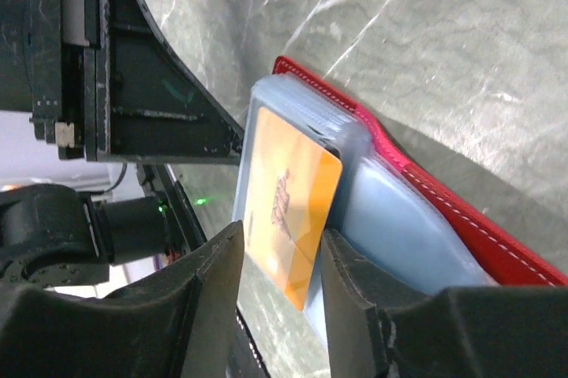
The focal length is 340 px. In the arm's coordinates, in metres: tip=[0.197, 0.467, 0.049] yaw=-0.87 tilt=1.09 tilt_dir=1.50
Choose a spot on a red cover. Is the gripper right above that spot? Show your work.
Red cover: pixel (511, 263)
Going straight down, the gripper lands at: (286, 228)
Gap right in the image ≈ 0.080 m
Gap up in the image ≈ 0.006 m, after correcting for the viewing angle (in raw pixels, the point is below the landing spot)
Image right, in the arm's axes = (cos(yaw), sin(yaw)) = (cos(-0.87), sin(-0.87)) = (0.645, -0.764)
Image up, in the arm's axes = (-sin(yaw), cos(yaw)) = (0.764, 0.645)
Move = gap right × image right + gap up × image up = 0.080 × (0.645, -0.764) + 0.006 × (0.764, 0.645) = (0.056, -0.057) m
New position = tip + move = (0.197, 0.467) + (0.056, -0.057) = (0.253, 0.410) m
Distance to move = √(0.056² + (-0.057)²) = 0.080 m
Lined up (within 0.02 m)? 0.080 ≥ 0.02, so no
